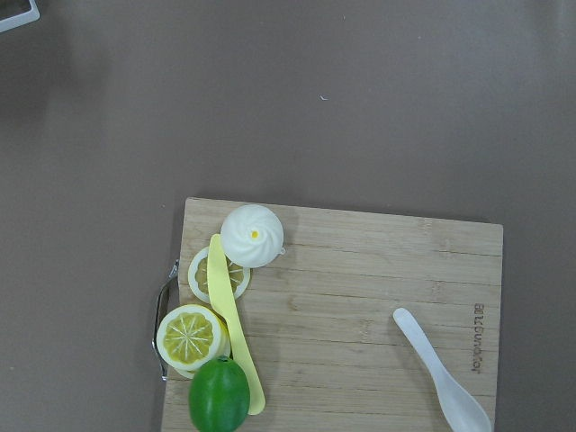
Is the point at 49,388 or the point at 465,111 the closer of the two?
the point at 49,388

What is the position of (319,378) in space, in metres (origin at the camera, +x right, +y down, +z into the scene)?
(0.031, 0.158, 0.414)

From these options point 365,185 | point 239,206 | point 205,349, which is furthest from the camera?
point 365,185

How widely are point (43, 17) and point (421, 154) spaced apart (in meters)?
0.42

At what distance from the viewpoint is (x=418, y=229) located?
43.7cm

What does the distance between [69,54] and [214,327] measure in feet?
1.03

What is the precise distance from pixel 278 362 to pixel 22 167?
319 mm

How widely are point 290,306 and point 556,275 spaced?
11.64 inches

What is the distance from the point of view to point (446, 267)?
0.44m

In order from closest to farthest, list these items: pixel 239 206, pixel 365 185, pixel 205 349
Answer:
pixel 205 349 < pixel 239 206 < pixel 365 185

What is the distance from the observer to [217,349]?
1.277 ft

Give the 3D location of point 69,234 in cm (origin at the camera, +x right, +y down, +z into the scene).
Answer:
(-21.6, 1.6, 41.4)

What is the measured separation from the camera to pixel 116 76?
433 mm

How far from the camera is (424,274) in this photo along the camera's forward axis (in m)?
0.43

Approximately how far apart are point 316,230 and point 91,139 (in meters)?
0.25

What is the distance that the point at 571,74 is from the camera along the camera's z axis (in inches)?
18.96

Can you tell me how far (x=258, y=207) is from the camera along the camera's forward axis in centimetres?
39.3

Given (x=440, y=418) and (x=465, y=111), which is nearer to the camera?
(x=440, y=418)

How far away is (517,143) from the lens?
0.47 meters

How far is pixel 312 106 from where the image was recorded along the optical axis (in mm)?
449

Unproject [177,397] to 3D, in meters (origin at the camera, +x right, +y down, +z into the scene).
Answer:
(-0.105, 0.170, 0.398)

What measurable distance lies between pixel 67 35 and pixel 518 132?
0.50 m

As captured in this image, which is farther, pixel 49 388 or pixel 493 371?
pixel 493 371
